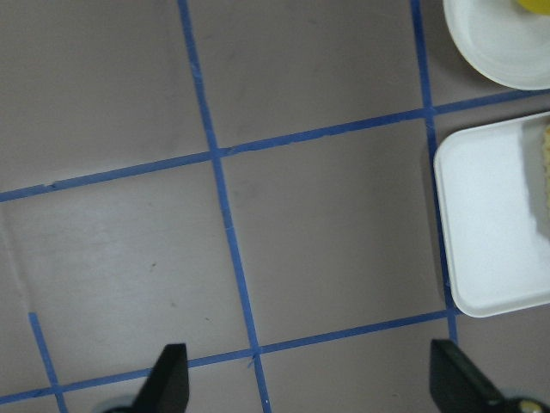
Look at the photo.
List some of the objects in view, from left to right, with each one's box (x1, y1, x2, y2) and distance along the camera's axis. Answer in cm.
white rectangular tray: [434, 112, 550, 317]; 45.0 cm
white round plate: [443, 0, 550, 89]; 42.1 cm

